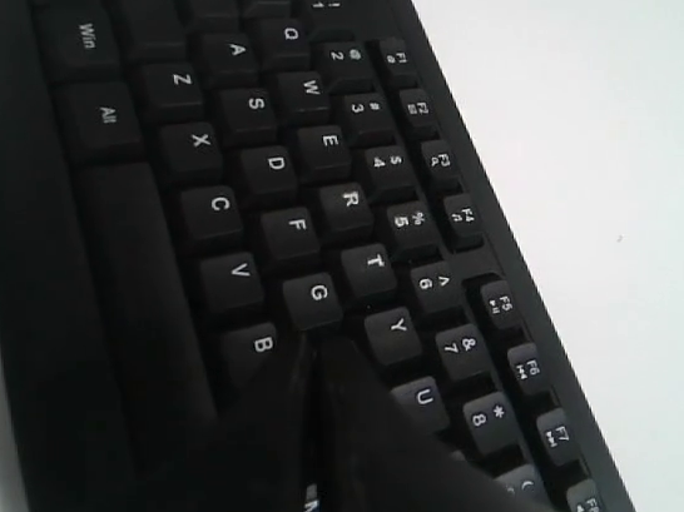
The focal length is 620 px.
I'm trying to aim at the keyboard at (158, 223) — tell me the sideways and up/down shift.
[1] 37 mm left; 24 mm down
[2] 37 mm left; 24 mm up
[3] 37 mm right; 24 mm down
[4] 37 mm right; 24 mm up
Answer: 2
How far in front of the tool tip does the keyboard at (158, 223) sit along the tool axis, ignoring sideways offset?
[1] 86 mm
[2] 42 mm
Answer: 2
